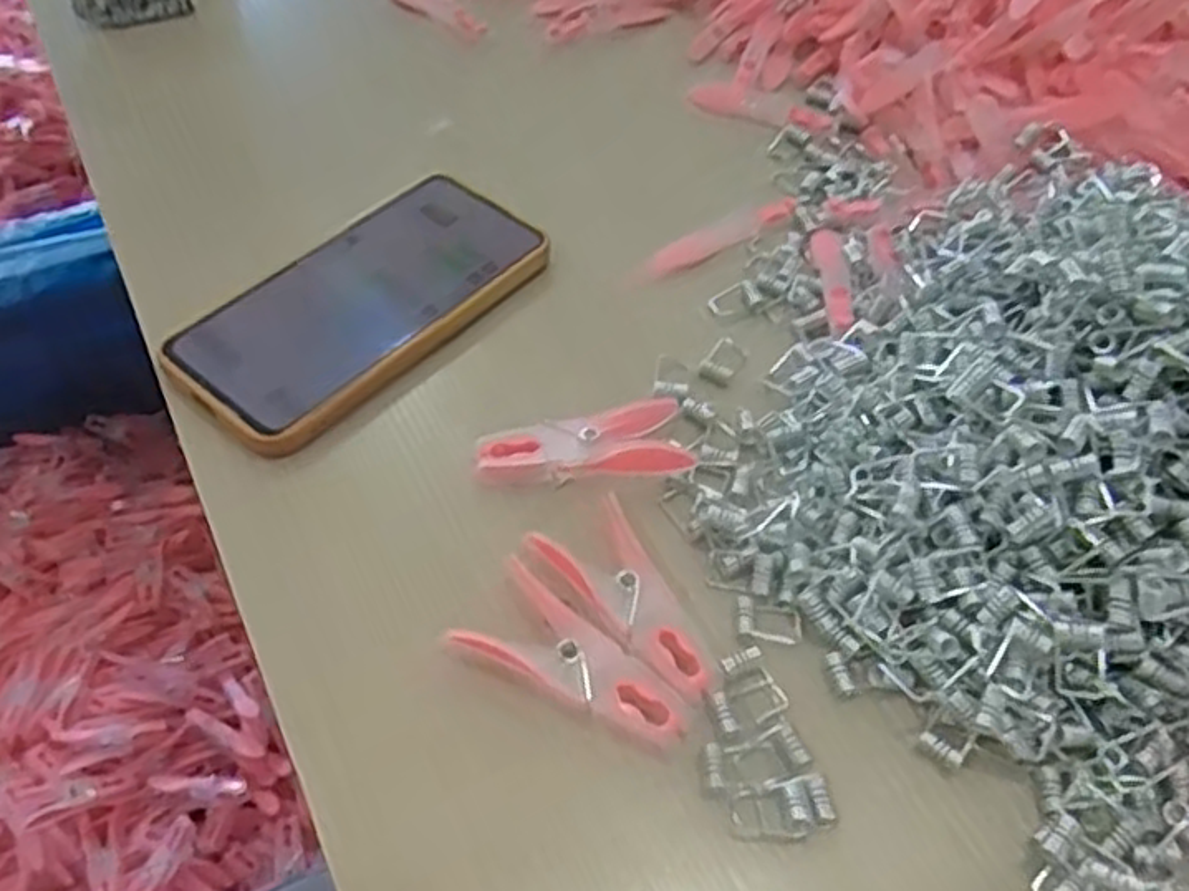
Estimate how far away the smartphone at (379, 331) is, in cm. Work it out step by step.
Opposite edges: (211, 413), (522, 220)
Real span parallel to the image plane ≈ 15.1 cm
Span in pixels = √((522 − 211)² + (413 − 220)²) = 366 px
Focal length ≈ 1000 px
Distance from the camera = focal length × real span / span in pixels = 1000 × 15.1 / 366 = 41.3 cm
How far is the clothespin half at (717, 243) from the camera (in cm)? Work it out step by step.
Opposite edges: (641, 275), (793, 199)
Real span parallel to the image plane ≈ 7.8 cm
Span in pixels = √((793 − 641)² + (275 − 199)²) = 170 px
Distance from the camera = focal length × real span / span in pixels = 1000 × 7.8 / 170 = 45.9 cm
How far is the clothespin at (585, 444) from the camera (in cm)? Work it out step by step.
Opposite edges: (475, 468), (685, 448)
Real span parallel to the image plane ≈ 7.8 cm
Span in pixels = √((685 − 475)² + (468 − 448)²) = 211 px
Distance from the camera = focal length × real span / span in pixels = 1000 × 7.8 / 211 = 37.0 cm
